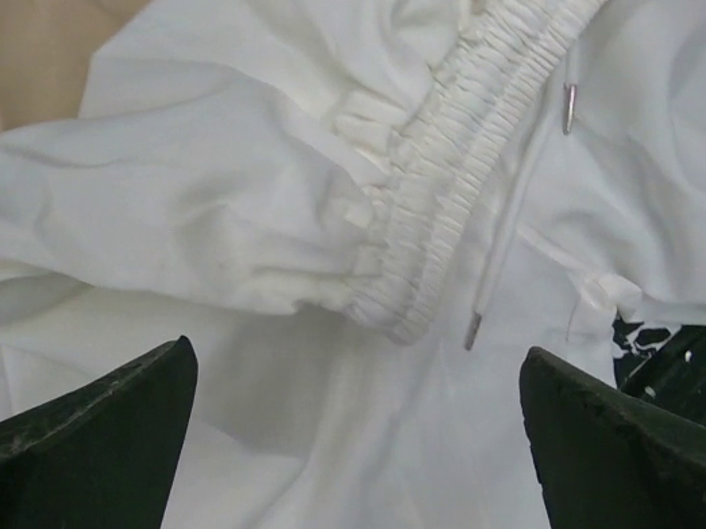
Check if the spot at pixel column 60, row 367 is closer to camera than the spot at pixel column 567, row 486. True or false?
false
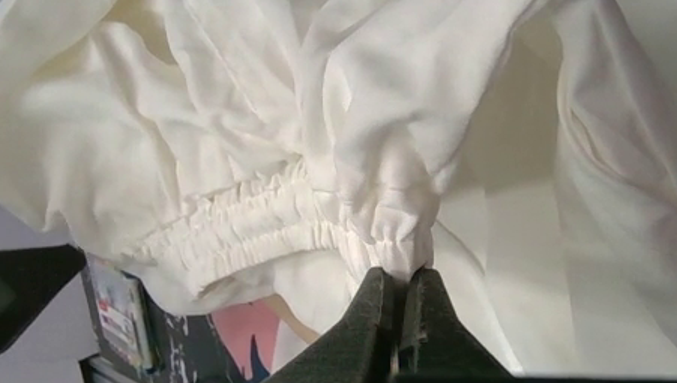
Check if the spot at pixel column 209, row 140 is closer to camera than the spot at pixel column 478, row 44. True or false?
false
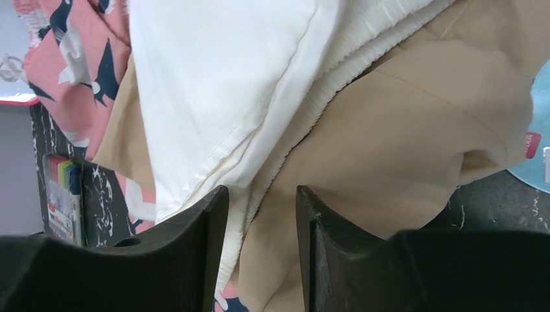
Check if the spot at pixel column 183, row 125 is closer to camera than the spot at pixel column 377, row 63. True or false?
false
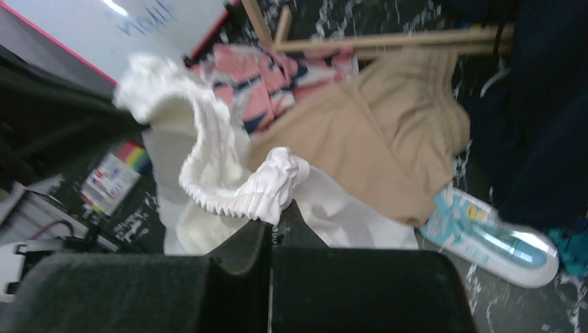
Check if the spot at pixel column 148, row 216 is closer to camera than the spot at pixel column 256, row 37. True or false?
true
